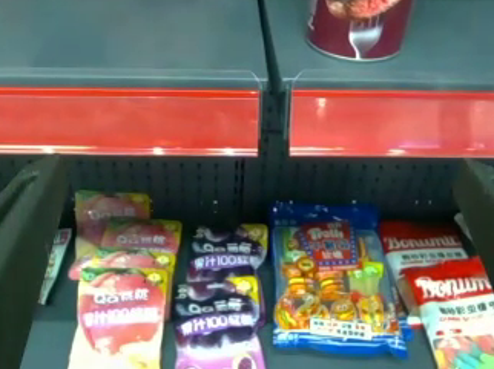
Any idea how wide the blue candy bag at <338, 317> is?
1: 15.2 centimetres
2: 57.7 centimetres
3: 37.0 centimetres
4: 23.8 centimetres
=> 1
